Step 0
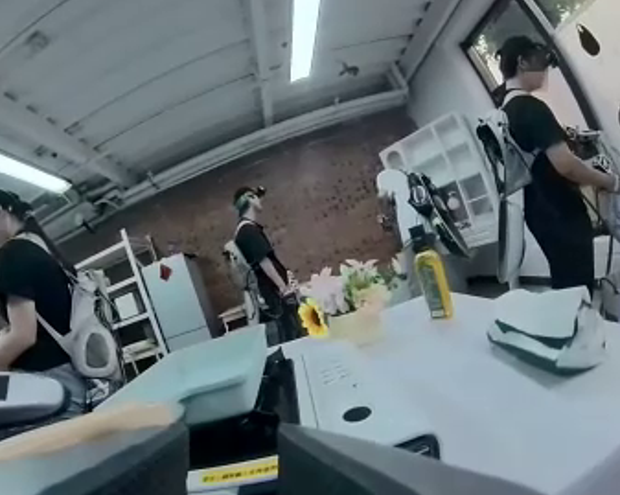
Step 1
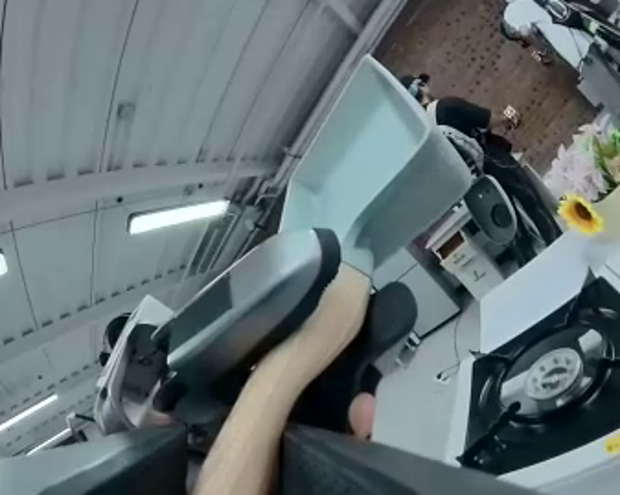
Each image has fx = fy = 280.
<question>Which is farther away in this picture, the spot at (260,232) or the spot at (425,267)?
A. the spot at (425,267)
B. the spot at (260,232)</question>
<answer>B.</answer>
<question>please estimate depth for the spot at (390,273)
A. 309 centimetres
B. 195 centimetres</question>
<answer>A.</answer>
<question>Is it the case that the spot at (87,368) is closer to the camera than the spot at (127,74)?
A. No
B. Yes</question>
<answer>A.</answer>
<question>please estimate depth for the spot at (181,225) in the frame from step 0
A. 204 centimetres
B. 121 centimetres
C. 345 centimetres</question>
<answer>C.</answer>
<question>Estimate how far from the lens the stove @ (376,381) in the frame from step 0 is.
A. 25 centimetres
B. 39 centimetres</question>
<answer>A.</answer>
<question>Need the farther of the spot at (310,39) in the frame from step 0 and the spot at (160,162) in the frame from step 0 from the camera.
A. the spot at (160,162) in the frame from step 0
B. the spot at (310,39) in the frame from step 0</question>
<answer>A.</answer>
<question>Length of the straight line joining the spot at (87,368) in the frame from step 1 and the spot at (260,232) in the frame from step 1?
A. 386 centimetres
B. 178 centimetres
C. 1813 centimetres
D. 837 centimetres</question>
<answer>A.</answer>
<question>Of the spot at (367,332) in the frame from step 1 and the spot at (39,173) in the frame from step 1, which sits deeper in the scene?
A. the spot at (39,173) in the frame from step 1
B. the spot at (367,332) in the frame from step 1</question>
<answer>A.</answer>
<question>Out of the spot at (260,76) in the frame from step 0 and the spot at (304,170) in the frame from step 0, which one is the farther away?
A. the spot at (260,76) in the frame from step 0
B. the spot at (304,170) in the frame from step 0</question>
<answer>B.</answer>
